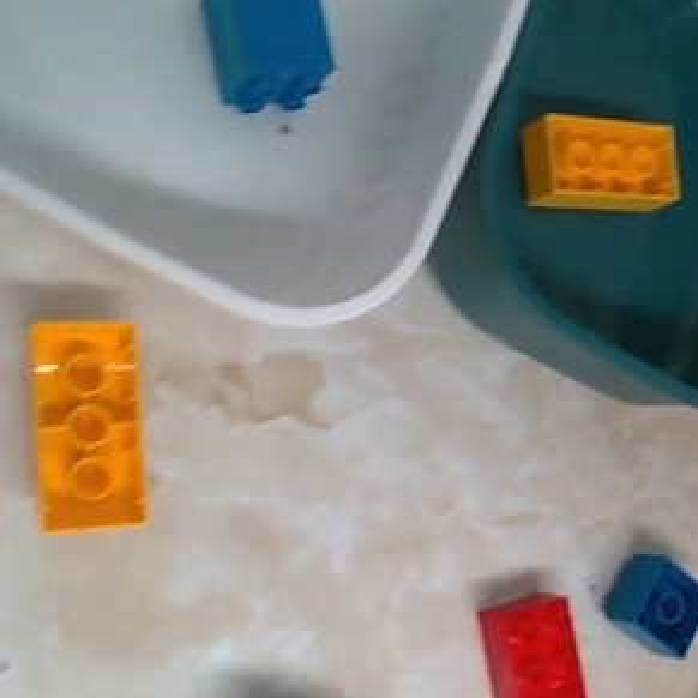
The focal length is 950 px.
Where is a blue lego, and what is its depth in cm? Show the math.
Location: (269, 41)
Edges: (213, 44), (325, 20)
Apparent size = √((325 - 213)² + (44 - 20)²) = 115 px
Real size ≈ 3.9 cm
Depth = focal length × real size / apparent size = 950 × 3.9 / 115 = 32.2 cm
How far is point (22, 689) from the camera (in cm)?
29.3
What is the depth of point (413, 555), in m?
0.358
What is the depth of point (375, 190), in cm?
34.2
